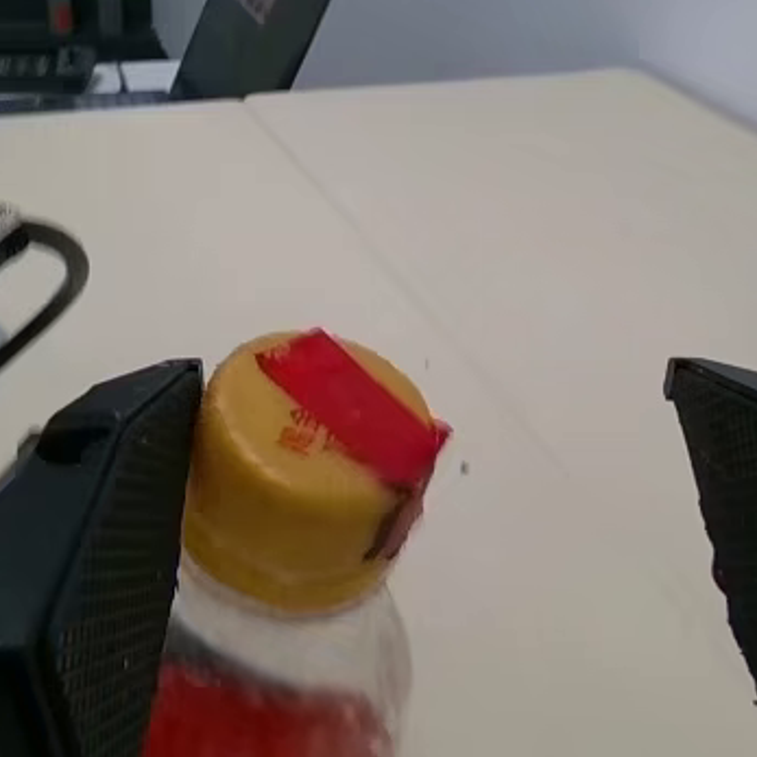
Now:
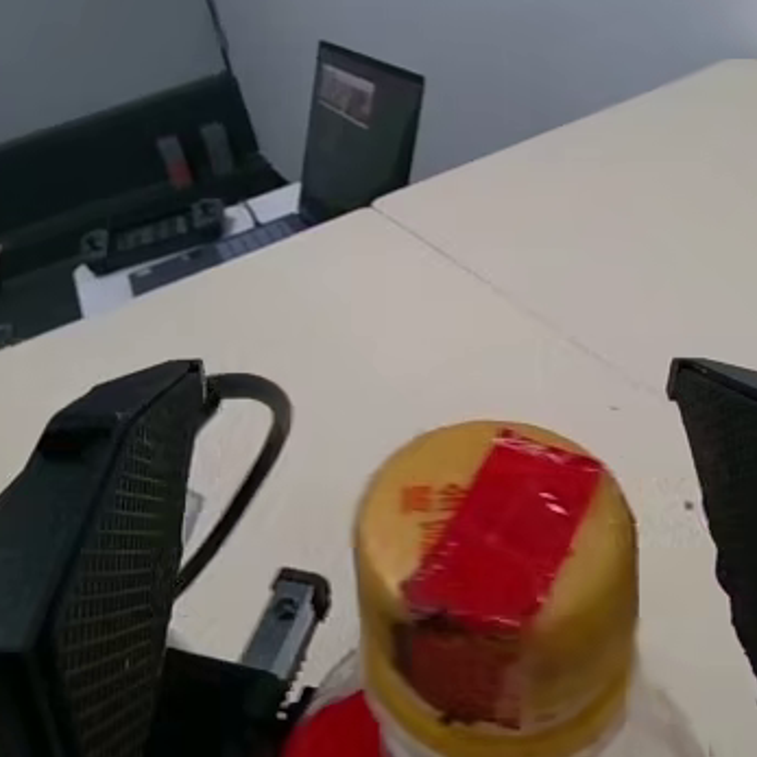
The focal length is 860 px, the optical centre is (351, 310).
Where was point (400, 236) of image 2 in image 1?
[264, 138]
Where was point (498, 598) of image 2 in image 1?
moved
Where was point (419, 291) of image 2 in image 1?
[268, 197]
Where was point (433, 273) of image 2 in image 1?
[286, 183]
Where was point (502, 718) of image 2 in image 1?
moved
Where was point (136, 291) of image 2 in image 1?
out of view
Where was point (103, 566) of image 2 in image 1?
on the gripper
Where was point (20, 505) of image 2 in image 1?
on the gripper
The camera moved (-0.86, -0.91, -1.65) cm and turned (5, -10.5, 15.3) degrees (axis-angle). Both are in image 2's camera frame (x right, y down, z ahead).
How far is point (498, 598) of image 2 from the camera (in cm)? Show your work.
Same point in image 1: it moved, so can't triangulate
Estimated depth ≈ 8.4 cm
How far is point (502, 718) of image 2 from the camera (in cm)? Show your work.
Same point in image 1: it moved, so can't triangulate
Estimated depth ≈ 8.6 cm
